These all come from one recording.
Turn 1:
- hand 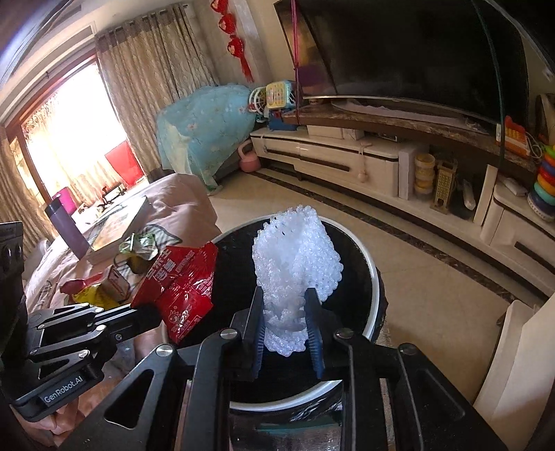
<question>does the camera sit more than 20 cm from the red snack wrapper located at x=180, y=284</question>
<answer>no</answer>
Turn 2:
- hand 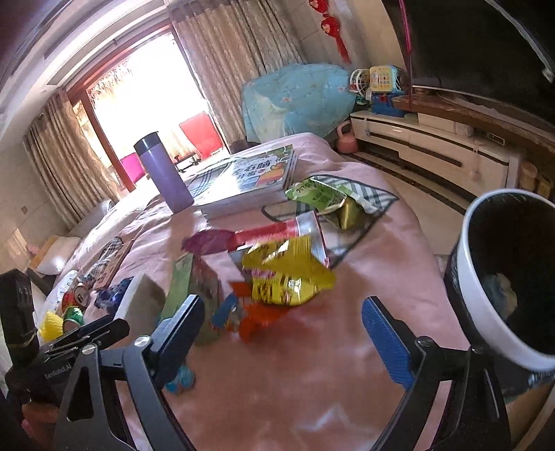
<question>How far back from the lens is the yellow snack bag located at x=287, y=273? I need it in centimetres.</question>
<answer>13.6 cm</answer>
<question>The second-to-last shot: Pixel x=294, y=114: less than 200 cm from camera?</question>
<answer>yes</answer>
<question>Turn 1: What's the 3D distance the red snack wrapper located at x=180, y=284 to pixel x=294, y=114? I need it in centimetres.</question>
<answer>109.3 cm</answer>
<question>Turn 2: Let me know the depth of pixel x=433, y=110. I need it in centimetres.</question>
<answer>64.6 cm</answer>
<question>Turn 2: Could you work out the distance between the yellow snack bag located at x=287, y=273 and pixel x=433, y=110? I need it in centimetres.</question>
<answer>102.9 cm</answer>
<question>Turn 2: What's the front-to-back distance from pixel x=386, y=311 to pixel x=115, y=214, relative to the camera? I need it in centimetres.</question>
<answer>122.9 cm</answer>
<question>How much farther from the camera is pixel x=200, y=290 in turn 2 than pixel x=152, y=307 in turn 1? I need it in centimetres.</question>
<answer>4.2 cm</answer>
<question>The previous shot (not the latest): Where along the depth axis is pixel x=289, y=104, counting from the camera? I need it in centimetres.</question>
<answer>108.9 cm</answer>
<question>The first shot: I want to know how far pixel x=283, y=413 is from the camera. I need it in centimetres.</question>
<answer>10.4 cm</answer>
